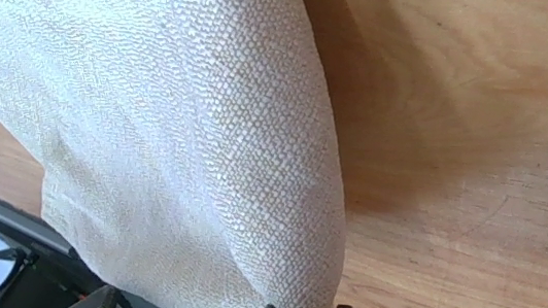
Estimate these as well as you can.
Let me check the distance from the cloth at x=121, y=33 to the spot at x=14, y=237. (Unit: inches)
Somewhere around 18.1 in.
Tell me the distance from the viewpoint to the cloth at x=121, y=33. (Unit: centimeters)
Its depth is about 17.5 cm.
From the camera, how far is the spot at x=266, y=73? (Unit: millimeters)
The camera is 124 mm from the spot at x=266, y=73.
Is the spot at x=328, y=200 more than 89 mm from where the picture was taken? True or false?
true
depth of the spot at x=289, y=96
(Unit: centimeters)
About 12.6 cm.
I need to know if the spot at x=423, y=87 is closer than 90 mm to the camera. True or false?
false
